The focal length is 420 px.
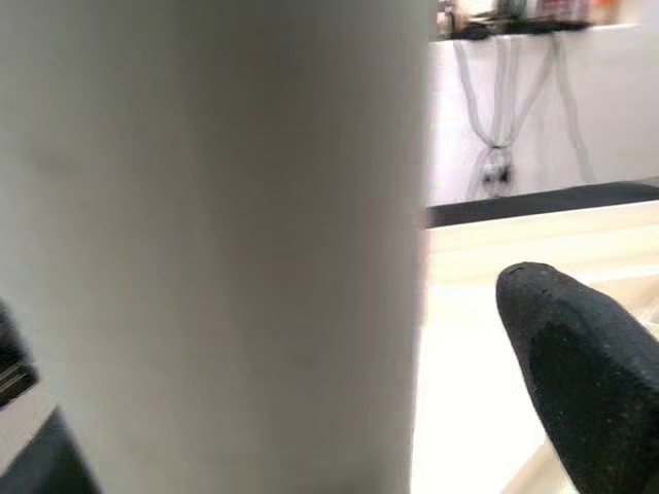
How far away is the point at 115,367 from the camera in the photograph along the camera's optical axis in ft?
0.137

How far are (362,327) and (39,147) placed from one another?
0.115 feet

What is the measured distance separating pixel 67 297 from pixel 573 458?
0.256 feet

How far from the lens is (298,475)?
0.046m

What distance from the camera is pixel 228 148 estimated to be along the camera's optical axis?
0.118 feet

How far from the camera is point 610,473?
2.45 inches

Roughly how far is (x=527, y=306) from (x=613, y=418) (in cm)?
2.5

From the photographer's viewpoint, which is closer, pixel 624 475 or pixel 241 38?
pixel 241 38

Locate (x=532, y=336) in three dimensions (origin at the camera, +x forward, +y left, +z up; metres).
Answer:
(0.078, -0.038, -0.018)

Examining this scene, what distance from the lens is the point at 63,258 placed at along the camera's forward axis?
0.128 feet

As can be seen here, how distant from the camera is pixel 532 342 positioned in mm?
78

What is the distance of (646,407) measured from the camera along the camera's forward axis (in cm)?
5.6

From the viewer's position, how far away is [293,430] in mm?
45

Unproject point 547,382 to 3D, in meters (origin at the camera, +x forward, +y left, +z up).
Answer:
(0.074, -0.039, -0.025)

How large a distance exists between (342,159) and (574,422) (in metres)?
0.061

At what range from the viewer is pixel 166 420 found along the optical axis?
0.043 meters

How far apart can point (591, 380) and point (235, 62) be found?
67 millimetres

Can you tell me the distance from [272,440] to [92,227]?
2.8cm

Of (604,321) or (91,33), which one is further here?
(604,321)

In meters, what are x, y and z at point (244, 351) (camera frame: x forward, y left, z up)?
(0.041, 0.008, -0.011)
